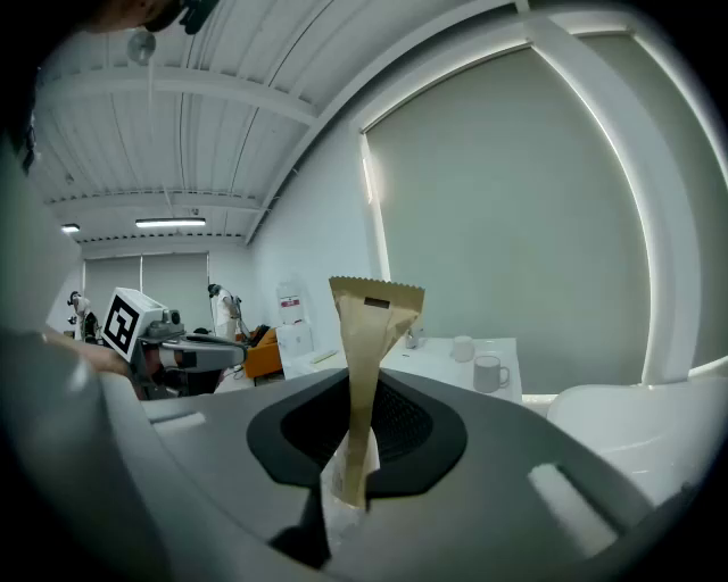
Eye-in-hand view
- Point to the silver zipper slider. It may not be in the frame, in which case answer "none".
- none
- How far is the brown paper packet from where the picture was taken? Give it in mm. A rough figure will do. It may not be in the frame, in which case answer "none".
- 98 millimeters
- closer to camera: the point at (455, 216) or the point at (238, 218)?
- the point at (455, 216)
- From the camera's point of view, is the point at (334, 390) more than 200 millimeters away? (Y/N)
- N
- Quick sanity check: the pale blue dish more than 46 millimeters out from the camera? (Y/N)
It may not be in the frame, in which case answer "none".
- none
